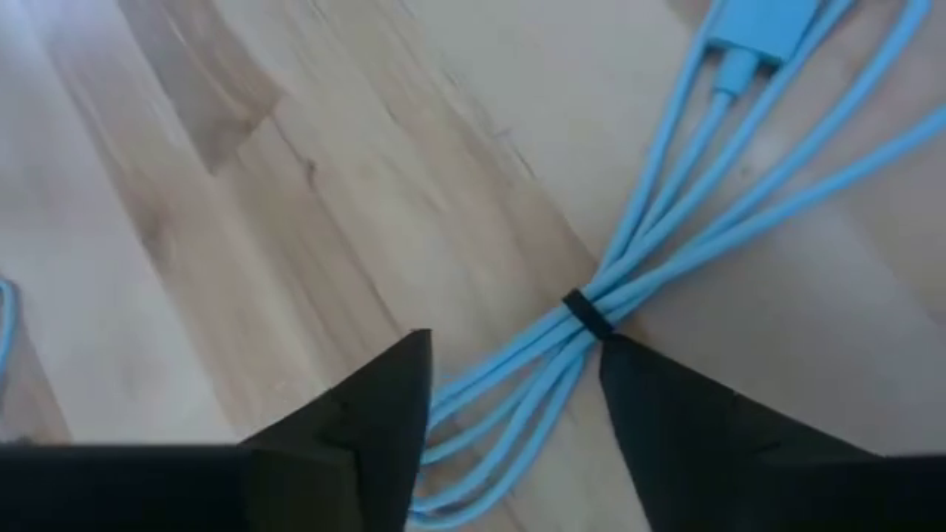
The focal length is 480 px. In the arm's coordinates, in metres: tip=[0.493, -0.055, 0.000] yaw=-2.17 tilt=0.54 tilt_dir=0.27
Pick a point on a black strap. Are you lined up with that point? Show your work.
Black strap: pixel (577, 302)
Where the gripper would land: (520, 351)
Gap right in the image: about 0.014 m
Gap up in the image: about 0.012 m
Image right, in the arm's axes = (cos(yaw), sin(yaw)) = (cos(-2.17), sin(-2.17)) = (-0.564, -0.826)
Image up, in the arm's axes = (-sin(yaw), cos(yaw)) = (0.826, -0.564)
Move = gap right * image right + gap up * image up = 0.014 * (-0.564, -0.826) + 0.012 * (0.826, -0.564) = (0.002, -0.018) m
Goal = tip + move = (0.493, -0.055) + (0.002, -0.018) = (0.495, -0.073) m
Length of the move = sqrt(0.002^2 + (-0.018)^2) = 0.018 m
Lined up (within 0.02 m)? 0.018 < 0.02, so yes
